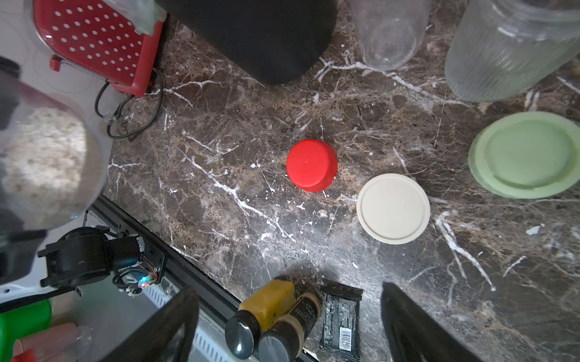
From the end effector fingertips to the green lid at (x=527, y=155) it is 10.6 inches.
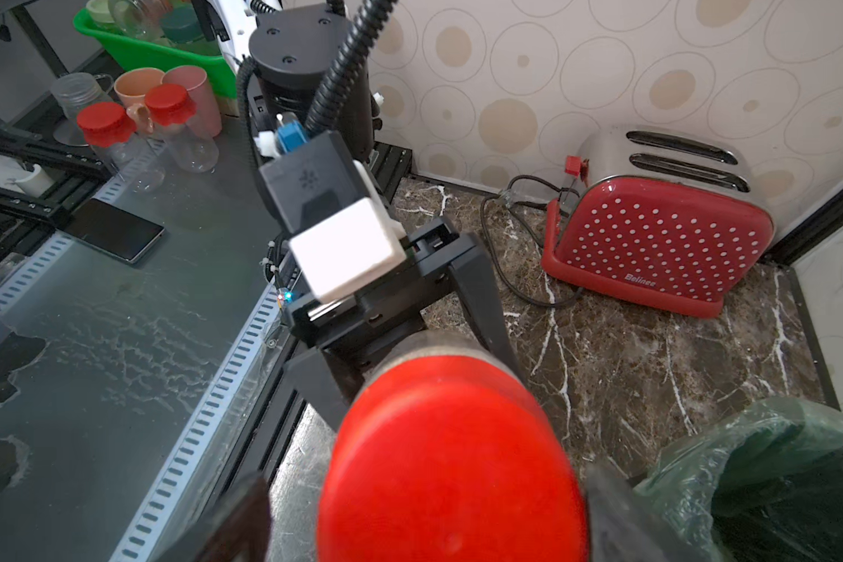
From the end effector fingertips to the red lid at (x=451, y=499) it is 0.8 inches.
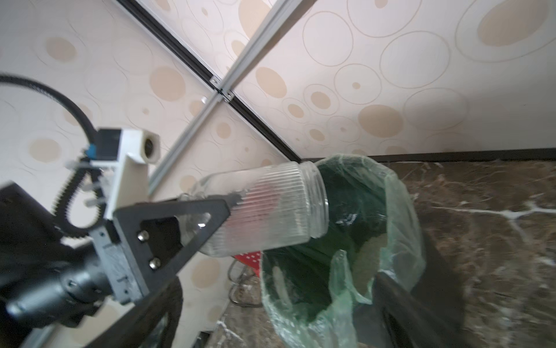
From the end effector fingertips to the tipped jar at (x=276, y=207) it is 3.1 inches.
